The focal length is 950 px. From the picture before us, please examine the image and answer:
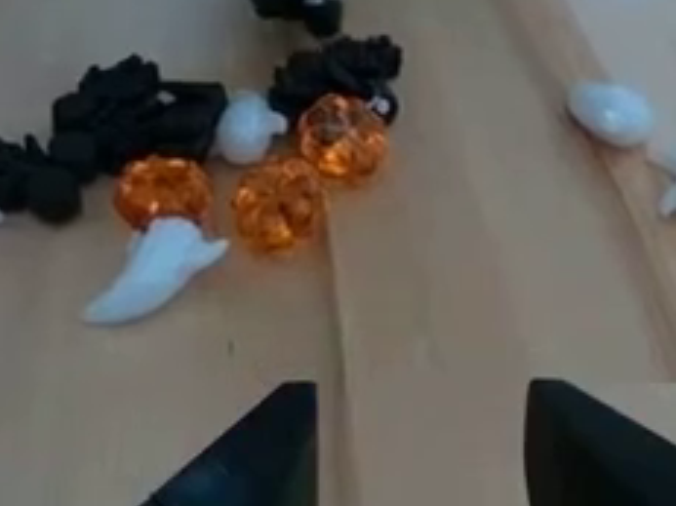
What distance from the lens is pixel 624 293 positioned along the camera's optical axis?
0.224 meters

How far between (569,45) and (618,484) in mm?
245

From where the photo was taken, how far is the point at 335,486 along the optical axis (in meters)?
0.180

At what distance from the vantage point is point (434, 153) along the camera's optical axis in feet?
0.844

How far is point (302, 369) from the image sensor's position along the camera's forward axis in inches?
7.88

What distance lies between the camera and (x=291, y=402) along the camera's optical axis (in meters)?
0.099

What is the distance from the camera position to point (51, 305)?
208 mm

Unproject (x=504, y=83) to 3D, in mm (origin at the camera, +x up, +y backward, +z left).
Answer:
(51, -285, -50)

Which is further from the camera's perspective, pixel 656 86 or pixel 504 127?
pixel 656 86

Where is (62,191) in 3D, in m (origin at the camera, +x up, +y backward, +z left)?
(0.014, -0.222, 0.064)

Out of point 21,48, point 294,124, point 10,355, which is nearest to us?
point 10,355

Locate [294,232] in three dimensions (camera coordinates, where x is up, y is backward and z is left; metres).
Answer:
(0.005, -0.226, 0.010)

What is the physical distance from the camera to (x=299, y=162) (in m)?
0.235

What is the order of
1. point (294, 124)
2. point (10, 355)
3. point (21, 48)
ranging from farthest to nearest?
point (21, 48)
point (294, 124)
point (10, 355)

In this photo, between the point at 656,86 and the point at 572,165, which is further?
the point at 656,86

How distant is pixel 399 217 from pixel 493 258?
2.6 centimetres

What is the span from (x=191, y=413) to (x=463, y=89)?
0.454 feet

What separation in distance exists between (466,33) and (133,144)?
0.400ft

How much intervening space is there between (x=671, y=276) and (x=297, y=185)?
93 millimetres

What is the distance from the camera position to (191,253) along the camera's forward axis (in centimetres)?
20.9

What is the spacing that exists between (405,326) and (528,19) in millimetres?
146

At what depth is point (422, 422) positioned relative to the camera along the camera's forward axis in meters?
0.193

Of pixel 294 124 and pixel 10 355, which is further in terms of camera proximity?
pixel 294 124
